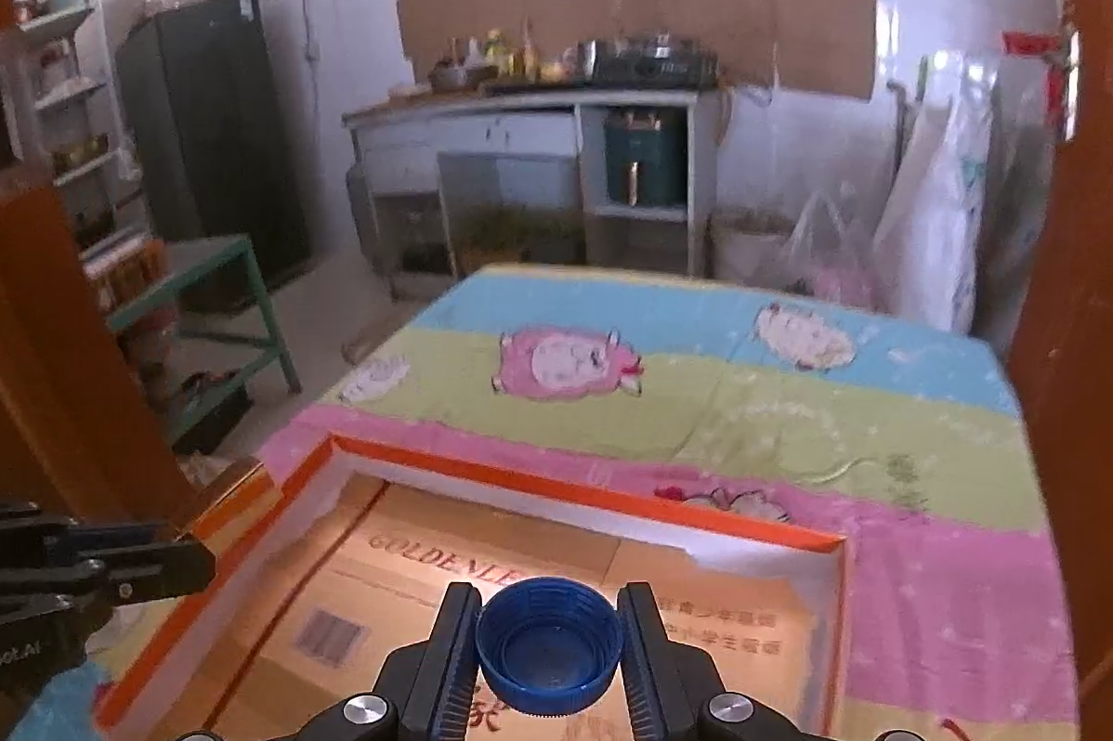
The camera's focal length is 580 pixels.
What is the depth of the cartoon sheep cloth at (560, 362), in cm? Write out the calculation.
Actual span ≈ 10.9 cm
Edges: (500, 364), (640, 360)
Span in the image = √((640 − 500)² + (364 − 360)²) = 140 px
Distance from the camera = focal length × actual span / span in the image = 580 × 10.9 / 140 = 45.2 cm
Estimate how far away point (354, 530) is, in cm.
31.7
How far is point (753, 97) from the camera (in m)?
1.559
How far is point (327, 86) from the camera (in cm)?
215.0
